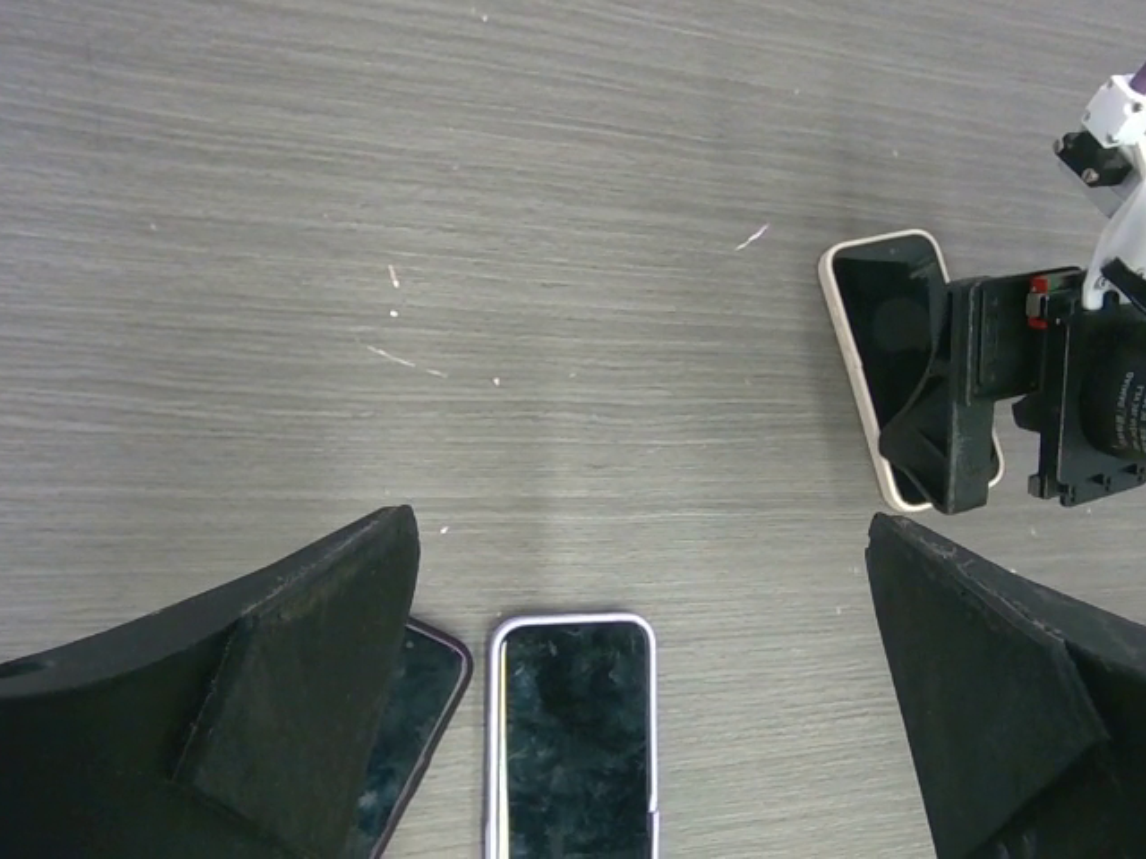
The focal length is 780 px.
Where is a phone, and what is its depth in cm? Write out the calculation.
Location: (572, 732)
Edge pixels: (487, 736), (656, 736)
Span in the image = 656 − 487 = 169 px
True span ≈ 7.6 cm
Depth = focal length × true span ÷ span in the image = 780 × 7.6 ÷ 169 = 35.1 cm
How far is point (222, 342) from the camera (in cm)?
33.3
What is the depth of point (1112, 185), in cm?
29.7
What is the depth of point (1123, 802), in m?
0.069
